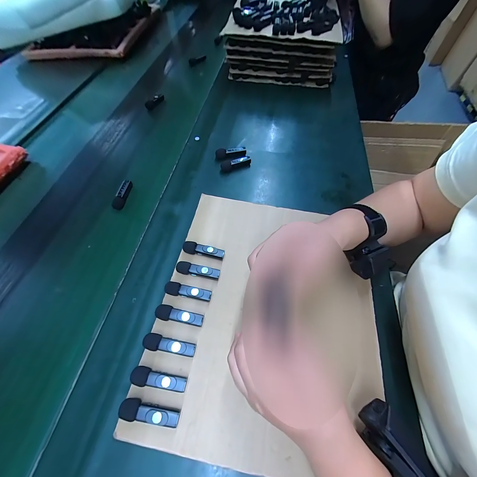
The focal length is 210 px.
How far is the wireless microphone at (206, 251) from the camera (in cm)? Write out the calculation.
Edge pixels: (182, 245), (224, 255)
True size across the line of sight ≈ 6.8 cm
Size in pixels = √((224 - 182)² + (255 - 245)²) = 43 px
Distance from the camera = focal length · true size / size in pixels = 210 · 6.8 / 43 = 33.2 cm
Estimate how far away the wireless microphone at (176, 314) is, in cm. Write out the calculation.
Edge pixels: (155, 309), (202, 322)
True size across the line of sight ≈ 6.6 cm
Size in pixels = √((202 - 155)² + (322 - 309)²) = 49 px
Distance from the camera = focal length · true size / size in pixels = 210 · 6.6 / 49 = 28.3 cm
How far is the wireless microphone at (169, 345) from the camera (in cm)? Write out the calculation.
Edge pixels: (142, 340), (195, 351)
True size across the line of sight ≈ 6.8 cm
Size in pixels = √((195 - 142)² + (351 - 340)²) = 54 px
Distance from the camera = focal length · true size / size in pixels = 210 · 6.8 / 54 = 26.4 cm
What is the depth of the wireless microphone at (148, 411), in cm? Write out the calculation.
Edge pixels: (119, 408), (179, 417)
True size across the line of sight ≈ 6.7 cm
Size in pixels = √((179 - 119)² + (417 - 408)²) = 61 px
Distance from the camera = focal length · true size / size in pixels = 210 · 6.7 / 61 = 23.1 cm
